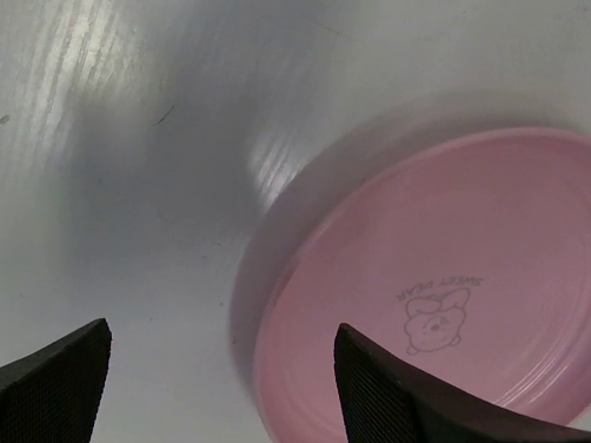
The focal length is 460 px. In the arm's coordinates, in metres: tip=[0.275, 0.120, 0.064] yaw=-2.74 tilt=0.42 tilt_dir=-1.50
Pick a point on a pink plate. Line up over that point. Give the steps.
Pink plate: pixel (471, 257)
Going straight down, the gripper lands at: (207, 257)
Gap right in the image ≈ 0.125 m
Gap up in the image ≈ -0.007 m
Image right, in the arm's axes = (cos(yaw), sin(yaw)) = (cos(-2.74), sin(-2.74)) = (-0.920, -0.391)
Image up, in the arm's axes = (-sin(yaw), cos(yaw)) = (0.391, -0.920)
Move = gap right * image right + gap up * image up = 0.125 * (-0.920, -0.391) + (-0.007) * (0.391, -0.920) = (-0.118, -0.042) m
Target = tip + move = (0.275, 0.120) + (-0.118, -0.042) = (0.157, 0.078) m
Distance to move = sqrt((-0.118)^2 + (-0.042)^2) = 0.125 m
Lined up to begin with (within 0.02 m)? 0.125 >= 0.02, so no
